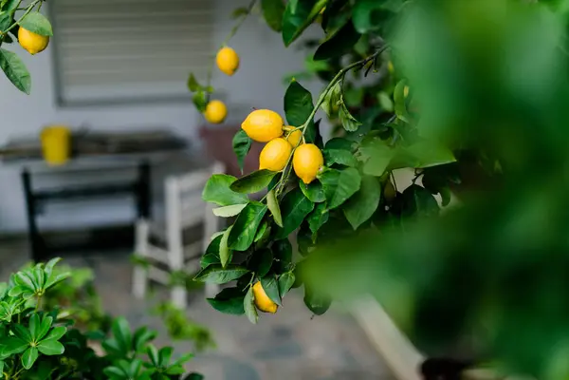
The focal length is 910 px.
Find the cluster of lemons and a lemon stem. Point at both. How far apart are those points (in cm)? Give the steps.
Cluster of lemons: at (283, 144), depth ≈ 168.1 cm
Lemon stem: at (316, 109), depth ≈ 171.4 cm
Offset across the image ≈ 9.2 cm
Depth offset = 171.4 - 168.1 = 3.3 cm
Distance = sqrt(offset across the image^2 + depth offset^2) = sqrt(9.2^2 + 3.3^2) = 9.8 cm
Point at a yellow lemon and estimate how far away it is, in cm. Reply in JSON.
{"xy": [263, 125], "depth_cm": 171.9}
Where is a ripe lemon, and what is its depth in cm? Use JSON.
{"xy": [307, 161], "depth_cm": 162.4}
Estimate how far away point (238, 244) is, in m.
1.653
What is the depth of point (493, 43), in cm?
95.2
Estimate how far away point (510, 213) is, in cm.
96.4
